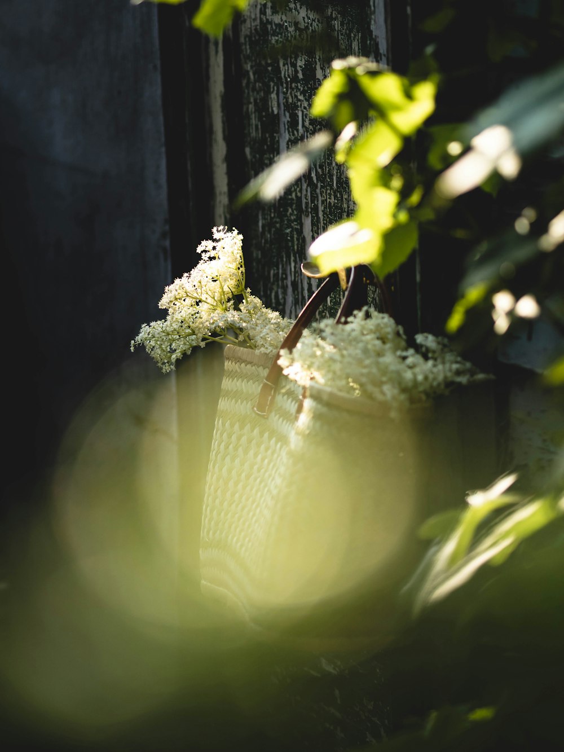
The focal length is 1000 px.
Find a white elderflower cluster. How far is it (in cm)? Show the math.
Position in the image: (378, 361)
Endpoints: (283, 351), (490, 377)
Span in pixels = sqrt((490 - 283)^2 + (377 - 351)^2) = 209 px
Real span: about 22.9 cm
Depth = focal length * real span / span in pixels = 1000 * 22.9 / 209 = 109.6 cm
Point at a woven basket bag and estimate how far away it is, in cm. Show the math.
Position in the image: (308, 498)
Endpoints: (314, 294), (320, 637)
Span in pixels = sqrt((320 - 314)^2 + (637 - 294)^2) = 343 px
Real span: about 40.2 cm
Depth = focal length * real span / span in pixels = 1000 * 40.2 / 343 = 117.2 cm
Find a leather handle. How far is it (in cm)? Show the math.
Position in the image: (307, 317)
Endpoints: (254, 410), (369, 266)
Span in pixels = sqrt((369 - 254)^2 + (410 - 266)^2) = 184 px
Real span: about 23.4 cm
Depth = focal length * real span / span in pixels = 1000 * 23.4 / 184 = 127.2 cm
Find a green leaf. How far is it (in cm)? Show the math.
Position in the image: (285, 170)
Endpoints: (236, 207), (331, 133)
Span in pixels = sqrt((331 - 236)^2 + (207 - 133)^2) = 120 px
Real span: about 9.7 cm
Depth = focal length * real span / span in pixels = 1000 * 9.7 / 120 = 80.8 cm
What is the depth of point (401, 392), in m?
1.055
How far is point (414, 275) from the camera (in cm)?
130.8
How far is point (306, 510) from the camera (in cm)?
114.8
